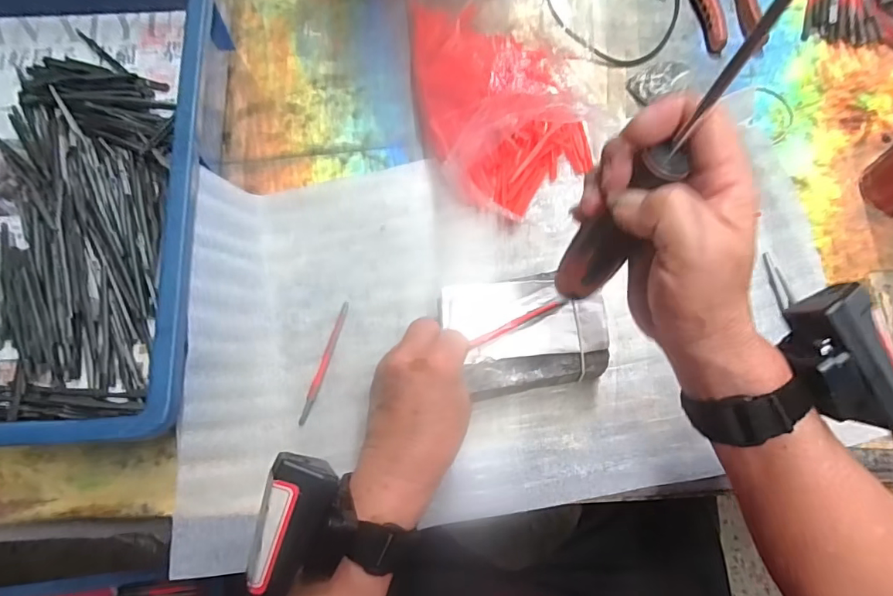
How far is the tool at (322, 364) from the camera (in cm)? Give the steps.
Edges: (347, 303), (299, 426)
True size across the line of sight ≈ 10.6 cm
Size in pixels = sqrt((347 - 299)^2 + (426 - 303)^2) = 132 px
Focal length ≈ 500 px
Depth = focal length * true size / size in pixels = 500 * 10.6 / 132 = 40.2 cm
